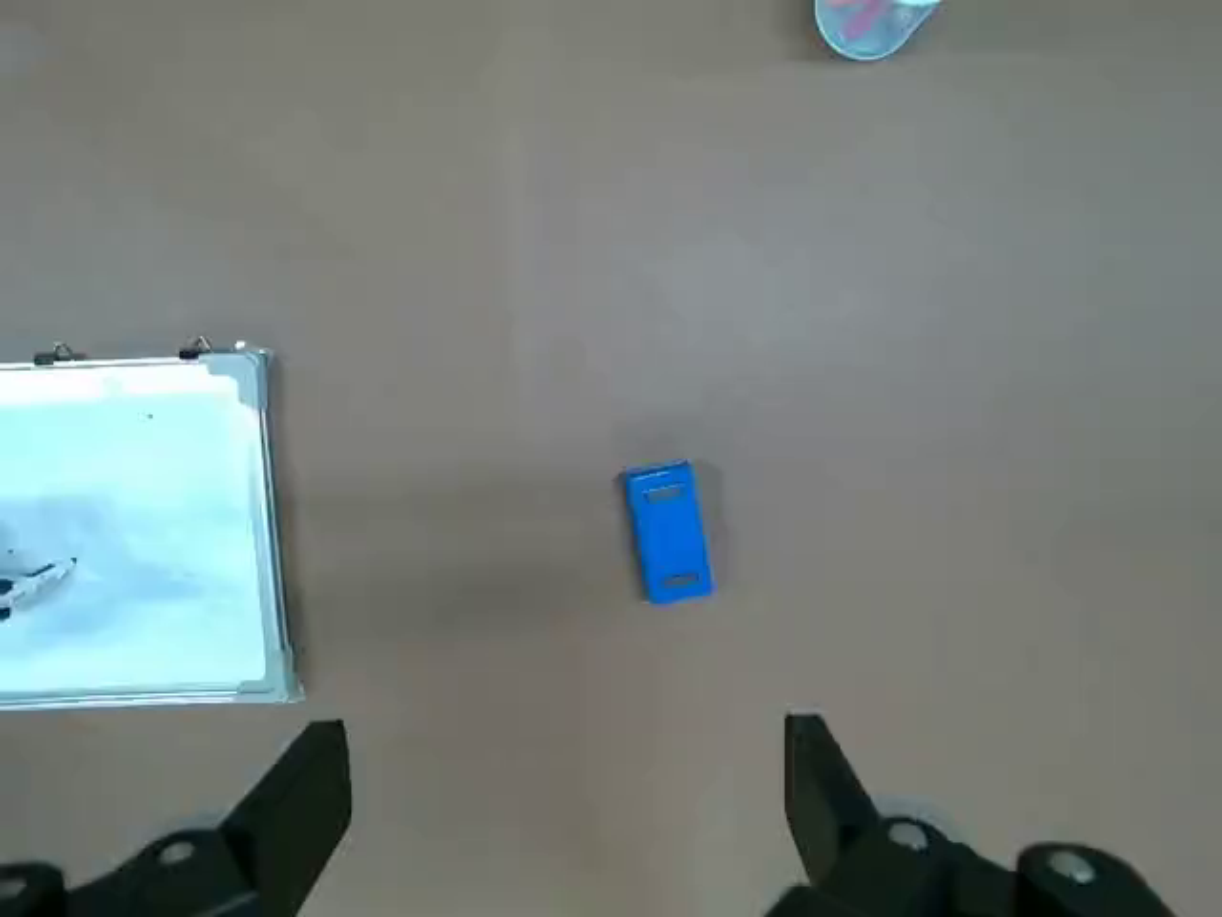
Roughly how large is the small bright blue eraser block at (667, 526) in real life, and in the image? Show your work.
Actual span ≈ 10.8 cm
Edges: (657, 466), (680, 598)
Apparent span = √((680 − 657)² + (598 − 466)²) = 134 px
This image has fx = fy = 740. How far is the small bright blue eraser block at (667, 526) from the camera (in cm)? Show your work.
Depth = focal length × actual span / apparent span = 740 × 10.8 / 134 = 59.6 cm
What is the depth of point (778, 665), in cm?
63.5
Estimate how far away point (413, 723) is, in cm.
64.3
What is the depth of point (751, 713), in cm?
64.1
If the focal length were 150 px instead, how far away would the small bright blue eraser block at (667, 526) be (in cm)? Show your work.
Depth = focal length × actual span / apparent span = 150 × 10.8 / 134 = 12.1 cm
